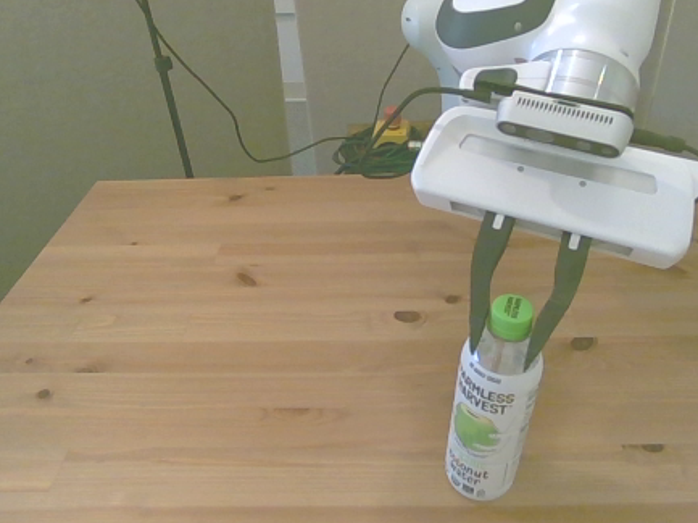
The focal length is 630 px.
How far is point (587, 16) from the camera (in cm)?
46.7
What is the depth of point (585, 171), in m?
0.453
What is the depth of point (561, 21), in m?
0.478
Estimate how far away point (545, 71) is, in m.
0.460
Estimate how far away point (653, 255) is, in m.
0.432
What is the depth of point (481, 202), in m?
0.460
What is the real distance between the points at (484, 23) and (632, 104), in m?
0.129
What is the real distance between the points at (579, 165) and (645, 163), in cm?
4.4
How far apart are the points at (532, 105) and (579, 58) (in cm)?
4.6
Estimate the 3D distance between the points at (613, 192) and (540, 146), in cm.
6.1
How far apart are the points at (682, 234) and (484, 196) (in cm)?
13.4
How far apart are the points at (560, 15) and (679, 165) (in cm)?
14.4
